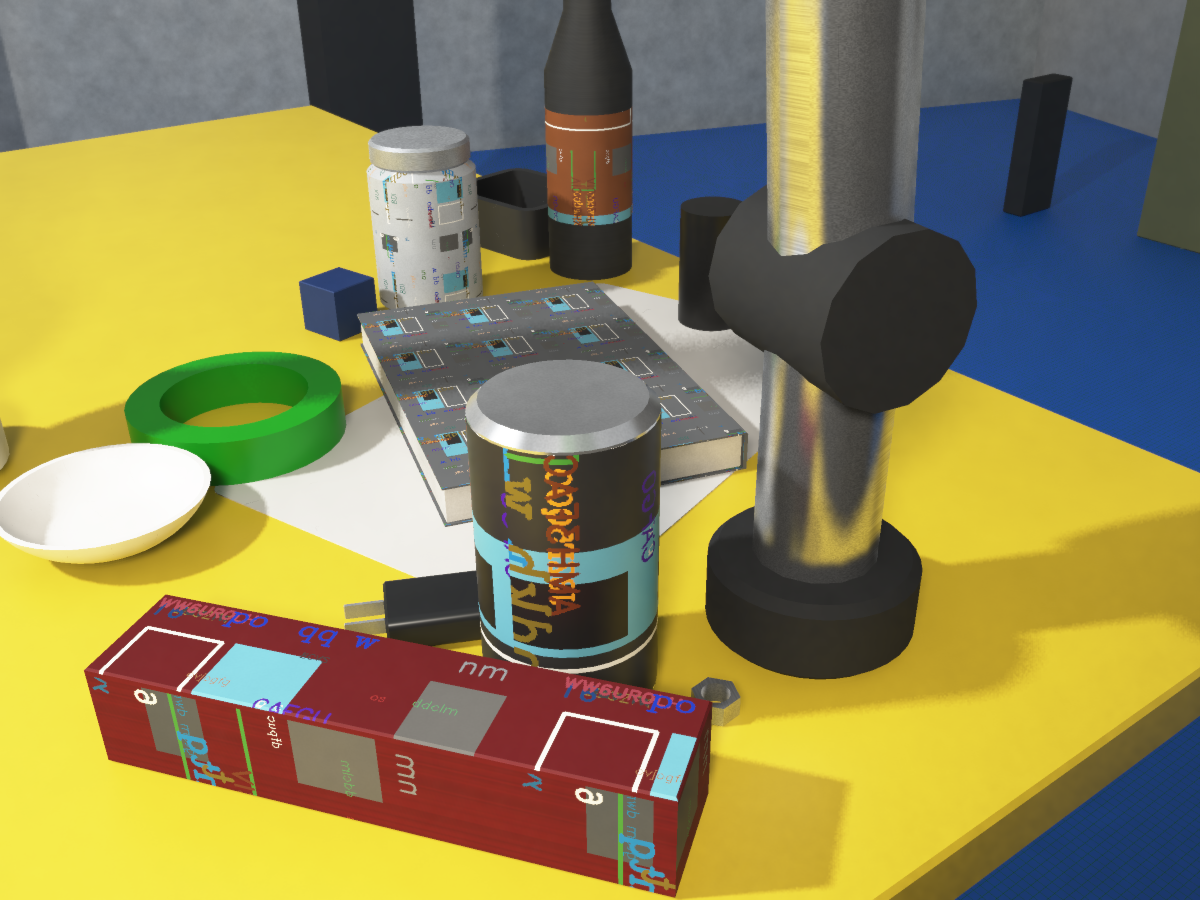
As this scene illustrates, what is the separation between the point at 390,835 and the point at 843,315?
0.224 metres

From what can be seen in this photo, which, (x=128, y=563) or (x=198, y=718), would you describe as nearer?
(x=198, y=718)

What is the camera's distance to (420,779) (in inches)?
14.77

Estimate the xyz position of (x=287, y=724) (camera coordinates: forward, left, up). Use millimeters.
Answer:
(382, 101, -88)

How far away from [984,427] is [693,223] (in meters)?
0.215

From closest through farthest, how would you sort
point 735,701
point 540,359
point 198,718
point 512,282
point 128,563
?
point 198,718, point 735,701, point 128,563, point 540,359, point 512,282

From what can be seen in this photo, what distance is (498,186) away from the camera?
94.9cm

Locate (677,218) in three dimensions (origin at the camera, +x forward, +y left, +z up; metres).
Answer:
(3.408, -0.222, 0.664)

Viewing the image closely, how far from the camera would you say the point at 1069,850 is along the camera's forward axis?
4.425 feet

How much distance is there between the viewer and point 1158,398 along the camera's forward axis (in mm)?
2359

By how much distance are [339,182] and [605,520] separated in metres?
0.763

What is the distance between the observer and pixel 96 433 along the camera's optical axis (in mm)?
641

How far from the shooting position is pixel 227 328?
769 mm

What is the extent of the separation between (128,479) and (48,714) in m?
0.161

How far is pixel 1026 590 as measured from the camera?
506mm

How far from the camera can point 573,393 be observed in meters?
0.400

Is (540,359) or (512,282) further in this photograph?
(512,282)
